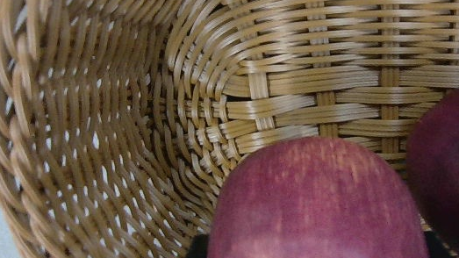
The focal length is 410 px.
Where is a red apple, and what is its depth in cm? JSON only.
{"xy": [316, 233], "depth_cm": 12.4}
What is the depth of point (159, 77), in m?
0.19
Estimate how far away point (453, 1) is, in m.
0.19
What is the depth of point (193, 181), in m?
0.20
